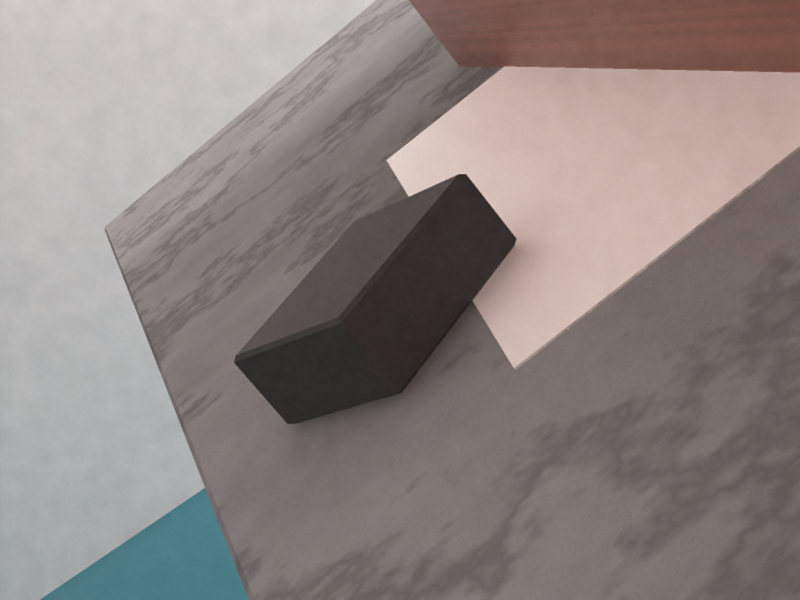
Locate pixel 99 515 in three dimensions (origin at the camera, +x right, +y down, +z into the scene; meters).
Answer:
(-0.759, 0.544, 3.780)

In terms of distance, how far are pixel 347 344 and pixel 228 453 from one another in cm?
7.6

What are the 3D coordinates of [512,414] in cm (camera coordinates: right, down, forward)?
(2.3, 2.4, 30.8)

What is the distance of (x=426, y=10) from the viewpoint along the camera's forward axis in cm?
62.8

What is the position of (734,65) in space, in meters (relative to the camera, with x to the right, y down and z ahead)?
(0.087, -0.061, 0.389)

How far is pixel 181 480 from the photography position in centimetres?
372.5

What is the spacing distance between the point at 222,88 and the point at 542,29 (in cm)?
288.0

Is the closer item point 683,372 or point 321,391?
point 683,372

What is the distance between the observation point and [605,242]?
352 mm

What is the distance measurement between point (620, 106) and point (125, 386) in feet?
10.799

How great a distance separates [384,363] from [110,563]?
351.6 centimetres

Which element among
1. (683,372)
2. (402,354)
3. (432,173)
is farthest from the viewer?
(432,173)

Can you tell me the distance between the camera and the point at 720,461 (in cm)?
23.8

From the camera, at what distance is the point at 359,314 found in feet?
1.172

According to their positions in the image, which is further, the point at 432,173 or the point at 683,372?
the point at 432,173

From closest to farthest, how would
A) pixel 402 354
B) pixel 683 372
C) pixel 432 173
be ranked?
pixel 683 372 → pixel 402 354 → pixel 432 173

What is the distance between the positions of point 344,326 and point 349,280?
0.079ft

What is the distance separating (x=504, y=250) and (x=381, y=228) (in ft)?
0.109

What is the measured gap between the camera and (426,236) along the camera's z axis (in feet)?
1.233

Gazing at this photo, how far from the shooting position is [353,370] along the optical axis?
364 millimetres

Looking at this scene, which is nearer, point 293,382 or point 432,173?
point 293,382

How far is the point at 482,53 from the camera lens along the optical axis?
0.601m

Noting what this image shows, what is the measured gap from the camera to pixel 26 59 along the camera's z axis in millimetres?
3334
